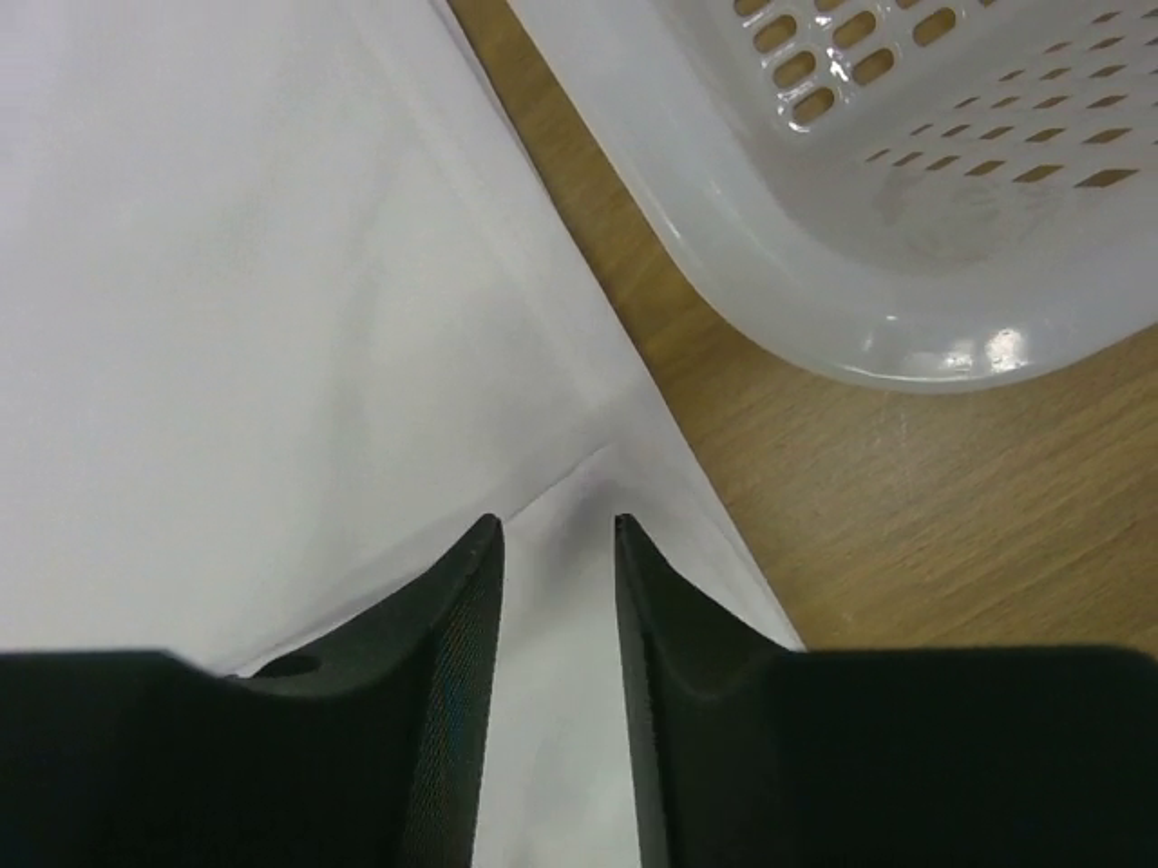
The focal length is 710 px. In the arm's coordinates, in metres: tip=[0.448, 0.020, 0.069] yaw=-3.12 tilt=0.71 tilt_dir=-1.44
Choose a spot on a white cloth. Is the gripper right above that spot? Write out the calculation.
White cloth: at (312, 333)
Going straight down, the gripper lands at: (579, 477)
Offset right in the image ~ -0.074 m
Offset up in the image ~ 0.041 m
Image right, in the arm's axes = (cos(yaw), sin(yaw)) = (cos(-3.12), sin(-3.12)) = (-1.000, -0.022)
Image up, in the arm's axes = (-sin(yaw), cos(yaw)) = (0.022, -1.000)
Move = offset right * image right + offset up * image up = -0.074 * (-1.000, -0.022) + 0.041 * (0.022, -1.000) = (0.075, -0.039) m
New position = tip + move = (0.448, 0.020) + (0.075, -0.039) = (0.523, -0.019) m
Distance to move = sqrt(0.075**2 + (-0.039)**2) = 0.085 m
Lined up (within 0.02 m)? 0.085 >= 0.02, so no
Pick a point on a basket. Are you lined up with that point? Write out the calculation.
Basket: at (947, 131)
Going straight down, the gripper lands at: (579, 477)
Offset right in the image ~ 0.084 m
Offset up in the image ~ 0.083 m
Image right, in the arm's axes = (cos(yaw), sin(yaw)) = (cos(-3.12), sin(-3.12)) = (-1.000, -0.022)
Image up, in the arm's axes = (-sin(yaw), cos(yaw)) = (0.022, -1.000)
Move = offset right * image right + offset up * image up = 0.084 * (-1.000, -0.022) + 0.083 * (0.022, -1.000) = (-0.082, -0.085) m
New position = tip + move = (0.448, 0.020) + (-0.082, -0.085) = (0.366, -0.065) m
Distance to move = sqrt((-0.082)**2 + (-0.085)**2) = 0.118 m
Lined up (within 0.02 m)? 0.118 >= 0.02, so no
